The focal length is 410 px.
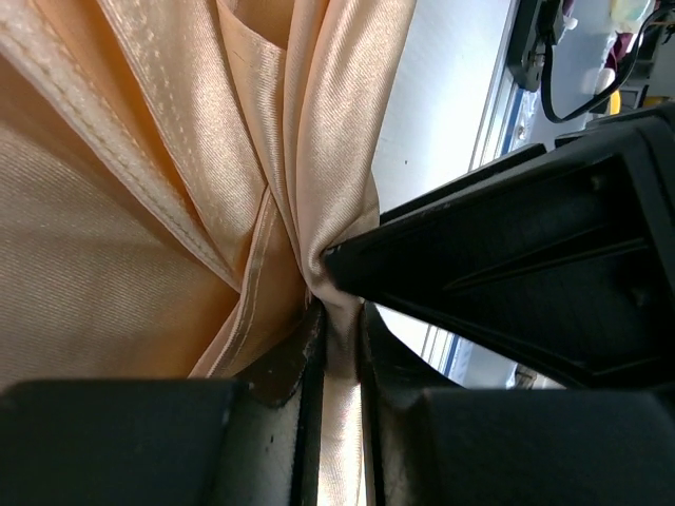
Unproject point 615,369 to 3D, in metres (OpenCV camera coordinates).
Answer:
(0.072, 0.030, 0.108)

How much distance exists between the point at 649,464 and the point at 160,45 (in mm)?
99

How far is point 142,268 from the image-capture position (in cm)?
9.4

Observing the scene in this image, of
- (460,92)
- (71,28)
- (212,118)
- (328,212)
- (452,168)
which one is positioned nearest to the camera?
(71,28)

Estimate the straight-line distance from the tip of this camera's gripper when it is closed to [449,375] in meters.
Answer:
0.240

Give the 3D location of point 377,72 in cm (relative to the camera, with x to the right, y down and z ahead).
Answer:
(0.9, -5.1, 11.5)

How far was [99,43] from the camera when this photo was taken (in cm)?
7.5

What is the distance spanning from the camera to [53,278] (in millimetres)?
77

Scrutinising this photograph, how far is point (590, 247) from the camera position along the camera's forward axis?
9.8 cm

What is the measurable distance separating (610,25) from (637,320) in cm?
69.6

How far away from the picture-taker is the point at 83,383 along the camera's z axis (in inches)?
1.36

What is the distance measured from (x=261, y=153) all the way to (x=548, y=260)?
0.265ft

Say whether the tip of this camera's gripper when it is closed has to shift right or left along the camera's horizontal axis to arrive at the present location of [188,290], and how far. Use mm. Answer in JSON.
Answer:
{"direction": "left", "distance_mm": 38}

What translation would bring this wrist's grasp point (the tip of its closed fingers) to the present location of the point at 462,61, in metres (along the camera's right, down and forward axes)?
(0.063, -0.119, 0.063)

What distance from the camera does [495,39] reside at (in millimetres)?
244

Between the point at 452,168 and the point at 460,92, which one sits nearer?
the point at 460,92

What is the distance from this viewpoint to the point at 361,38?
0.362ft

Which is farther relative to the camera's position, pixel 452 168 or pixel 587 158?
pixel 452 168

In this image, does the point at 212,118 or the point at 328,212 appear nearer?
the point at 212,118

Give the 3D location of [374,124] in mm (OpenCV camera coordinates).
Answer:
(9, -38, 120)

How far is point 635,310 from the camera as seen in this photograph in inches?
4.04

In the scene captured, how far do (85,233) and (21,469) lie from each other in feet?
0.200

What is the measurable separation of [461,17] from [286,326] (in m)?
0.169

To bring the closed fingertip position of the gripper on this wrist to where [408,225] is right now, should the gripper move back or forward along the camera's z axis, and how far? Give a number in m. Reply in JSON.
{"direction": "back", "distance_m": 0.038}

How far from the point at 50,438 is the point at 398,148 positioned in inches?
6.56

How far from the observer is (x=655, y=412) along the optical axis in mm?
33

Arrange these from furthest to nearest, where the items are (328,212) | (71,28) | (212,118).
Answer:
(328,212) → (212,118) → (71,28)
